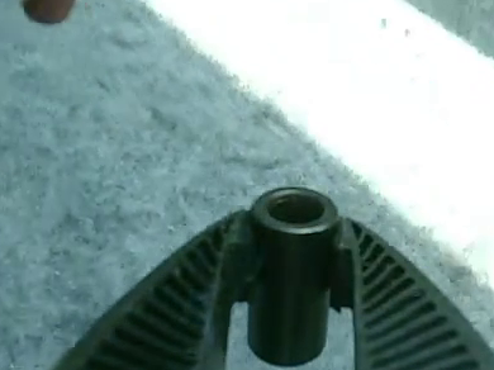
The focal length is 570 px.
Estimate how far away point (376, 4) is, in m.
0.299
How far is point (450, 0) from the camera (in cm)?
30.6
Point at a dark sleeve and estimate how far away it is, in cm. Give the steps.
Pixel: (289, 270)
Endpoints: (296, 186), (301, 363)
Size in pixels = √((301 − 296)² + (363 − 186)²) = 177 px
True size ≈ 3.6 cm
Depth = focal length × true size / size in pixels = 570 × 3.6 / 177 = 11.6 cm
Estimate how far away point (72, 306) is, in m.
0.208
